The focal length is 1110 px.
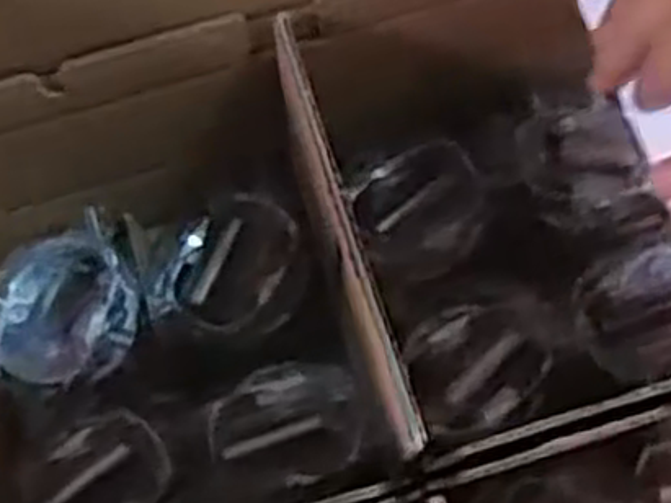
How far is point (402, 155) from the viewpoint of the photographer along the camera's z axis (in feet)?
1.848

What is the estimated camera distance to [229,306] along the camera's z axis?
550mm

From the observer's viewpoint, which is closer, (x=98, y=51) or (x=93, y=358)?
(x=98, y=51)

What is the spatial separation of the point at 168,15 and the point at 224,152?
12.3cm

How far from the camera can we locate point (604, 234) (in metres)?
0.555

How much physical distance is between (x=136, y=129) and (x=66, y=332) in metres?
0.125

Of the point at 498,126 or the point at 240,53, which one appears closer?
the point at 240,53

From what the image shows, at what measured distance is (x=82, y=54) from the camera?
16.22 inches

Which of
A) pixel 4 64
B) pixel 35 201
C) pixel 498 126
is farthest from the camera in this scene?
pixel 498 126

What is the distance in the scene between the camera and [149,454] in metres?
0.531

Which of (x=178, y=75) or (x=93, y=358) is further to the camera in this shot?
(x=93, y=358)

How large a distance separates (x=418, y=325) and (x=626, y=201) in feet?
0.403

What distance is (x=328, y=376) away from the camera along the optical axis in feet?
1.756

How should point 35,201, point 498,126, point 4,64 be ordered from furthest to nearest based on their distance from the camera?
1. point 498,126
2. point 35,201
3. point 4,64

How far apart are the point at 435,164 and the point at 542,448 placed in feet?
0.723

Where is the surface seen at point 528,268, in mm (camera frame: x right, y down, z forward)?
(95, 8, 550)

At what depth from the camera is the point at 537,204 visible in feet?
1.832

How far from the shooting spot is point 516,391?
0.534m

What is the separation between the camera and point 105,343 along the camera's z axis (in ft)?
1.854

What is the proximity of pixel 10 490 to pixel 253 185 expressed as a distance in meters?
0.182

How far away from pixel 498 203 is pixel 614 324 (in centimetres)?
8.1

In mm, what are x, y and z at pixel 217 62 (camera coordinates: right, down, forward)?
(-47, -76, 445)

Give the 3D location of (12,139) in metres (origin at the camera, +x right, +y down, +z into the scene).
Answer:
(-0.131, -0.046, 0.450)
